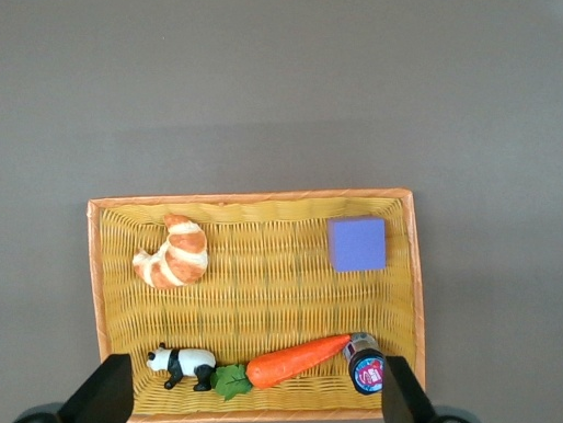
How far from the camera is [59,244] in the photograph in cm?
57.7

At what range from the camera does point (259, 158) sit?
57.4 cm

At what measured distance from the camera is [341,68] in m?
0.57

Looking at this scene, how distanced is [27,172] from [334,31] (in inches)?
17.92

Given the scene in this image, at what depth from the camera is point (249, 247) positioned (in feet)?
1.88

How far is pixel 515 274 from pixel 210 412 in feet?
1.46

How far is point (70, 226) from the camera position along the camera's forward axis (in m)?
0.58

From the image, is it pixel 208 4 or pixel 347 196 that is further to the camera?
pixel 208 4

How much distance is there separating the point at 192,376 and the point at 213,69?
0.41m

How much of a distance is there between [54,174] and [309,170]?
34.6cm

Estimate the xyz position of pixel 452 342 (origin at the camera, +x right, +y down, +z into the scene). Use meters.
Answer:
(0.237, 0.181, 0.580)

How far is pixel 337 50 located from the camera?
22.44 inches

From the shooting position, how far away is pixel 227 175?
574 mm

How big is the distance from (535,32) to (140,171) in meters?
0.56

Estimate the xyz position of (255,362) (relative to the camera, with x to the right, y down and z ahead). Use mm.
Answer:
(-33, 195, 544)

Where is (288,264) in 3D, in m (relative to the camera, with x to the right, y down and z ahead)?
(0.010, 0.072, 0.572)

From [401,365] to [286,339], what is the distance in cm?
45.2

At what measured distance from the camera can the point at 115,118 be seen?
0.57m

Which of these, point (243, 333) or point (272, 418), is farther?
point (243, 333)

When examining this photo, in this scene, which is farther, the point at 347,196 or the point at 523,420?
the point at 523,420

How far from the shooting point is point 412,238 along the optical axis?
51.0cm
